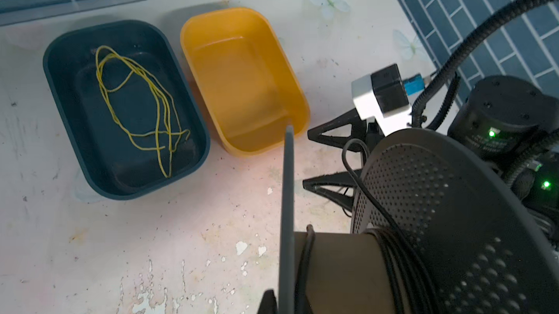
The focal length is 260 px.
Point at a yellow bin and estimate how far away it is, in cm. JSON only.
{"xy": [249, 87], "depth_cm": 50.3}
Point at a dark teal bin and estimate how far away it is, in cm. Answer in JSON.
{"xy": [122, 170], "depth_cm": 40.3}
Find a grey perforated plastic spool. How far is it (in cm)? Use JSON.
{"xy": [514, 313], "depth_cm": 7.0}
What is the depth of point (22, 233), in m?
0.354
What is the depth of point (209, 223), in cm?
42.6
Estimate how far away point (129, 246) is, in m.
0.386
